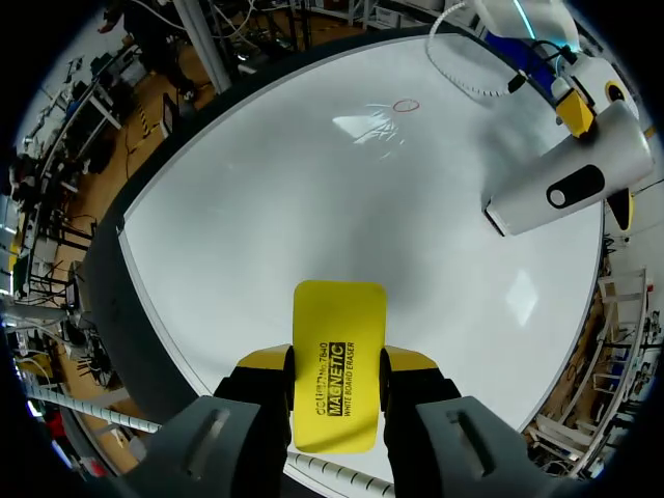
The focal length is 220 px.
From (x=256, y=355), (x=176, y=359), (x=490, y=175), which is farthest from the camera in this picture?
(x=490, y=175)

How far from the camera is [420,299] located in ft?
0.571

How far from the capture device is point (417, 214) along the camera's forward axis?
18.8cm

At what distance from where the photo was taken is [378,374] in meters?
0.093

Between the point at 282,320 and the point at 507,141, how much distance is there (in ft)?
1.189

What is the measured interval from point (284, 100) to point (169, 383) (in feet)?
1.179

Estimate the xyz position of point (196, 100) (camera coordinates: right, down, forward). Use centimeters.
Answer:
(-106.4, -116.3, 108.8)

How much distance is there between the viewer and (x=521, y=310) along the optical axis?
6.69 inches

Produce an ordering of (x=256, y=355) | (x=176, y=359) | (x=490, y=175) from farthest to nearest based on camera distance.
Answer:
(x=490, y=175)
(x=176, y=359)
(x=256, y=355)

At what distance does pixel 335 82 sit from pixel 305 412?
330 mm

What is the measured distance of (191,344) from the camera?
0.164 meters

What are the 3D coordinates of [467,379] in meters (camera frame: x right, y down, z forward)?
(0.126, 0.122, 0.159)

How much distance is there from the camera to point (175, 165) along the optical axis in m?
0.201

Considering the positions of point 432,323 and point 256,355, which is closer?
point 256,355

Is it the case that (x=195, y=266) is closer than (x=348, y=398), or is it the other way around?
(x=348, y=398)

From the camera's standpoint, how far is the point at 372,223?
18.6 centimetres

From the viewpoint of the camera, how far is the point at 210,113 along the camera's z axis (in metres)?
0.218

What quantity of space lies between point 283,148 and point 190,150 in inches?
5.08

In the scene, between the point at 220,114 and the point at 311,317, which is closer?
the point at 311,317

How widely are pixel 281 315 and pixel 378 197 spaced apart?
0.132 metres

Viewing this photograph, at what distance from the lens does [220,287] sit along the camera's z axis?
175 millimetres

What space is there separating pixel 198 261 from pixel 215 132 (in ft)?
0.527

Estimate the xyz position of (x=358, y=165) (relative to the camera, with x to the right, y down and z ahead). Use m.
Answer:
(0.020, -0.084, 0.196)
